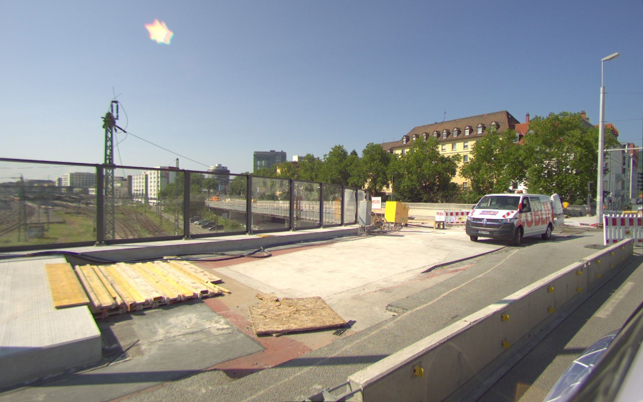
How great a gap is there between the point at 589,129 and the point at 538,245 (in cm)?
5656

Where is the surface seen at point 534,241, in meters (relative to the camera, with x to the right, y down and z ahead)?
(8.89, 1.73, 13.56)

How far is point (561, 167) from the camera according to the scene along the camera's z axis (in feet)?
183

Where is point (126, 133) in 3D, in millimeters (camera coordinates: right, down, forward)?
(-10885, -3495, 18962)

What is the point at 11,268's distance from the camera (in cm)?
542

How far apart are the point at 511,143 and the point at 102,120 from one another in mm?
65691

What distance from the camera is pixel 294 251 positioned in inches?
363

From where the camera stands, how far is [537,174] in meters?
52.8

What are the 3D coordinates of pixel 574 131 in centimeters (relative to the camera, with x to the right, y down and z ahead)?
(3874, -956, 5010)

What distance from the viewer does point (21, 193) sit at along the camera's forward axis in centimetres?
683

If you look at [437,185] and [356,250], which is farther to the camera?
[437,185]

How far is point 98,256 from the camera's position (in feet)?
23.2

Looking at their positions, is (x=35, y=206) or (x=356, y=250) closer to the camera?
(x=35, y=206)

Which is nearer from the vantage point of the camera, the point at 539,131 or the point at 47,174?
the point at 47,174

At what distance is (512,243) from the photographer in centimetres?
1278

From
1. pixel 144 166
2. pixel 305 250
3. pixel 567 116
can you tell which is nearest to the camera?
pixel 144 166

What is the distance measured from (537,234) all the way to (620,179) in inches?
3076

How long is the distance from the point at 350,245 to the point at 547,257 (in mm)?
5406

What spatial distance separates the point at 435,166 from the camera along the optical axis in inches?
2831

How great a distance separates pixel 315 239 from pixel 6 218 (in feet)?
26.7

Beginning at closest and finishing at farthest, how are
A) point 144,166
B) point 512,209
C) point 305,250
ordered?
1. point 144,166
2. point 305,250
3. point 512,209

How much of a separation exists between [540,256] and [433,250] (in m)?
2.86

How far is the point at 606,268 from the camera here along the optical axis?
6.45 meters
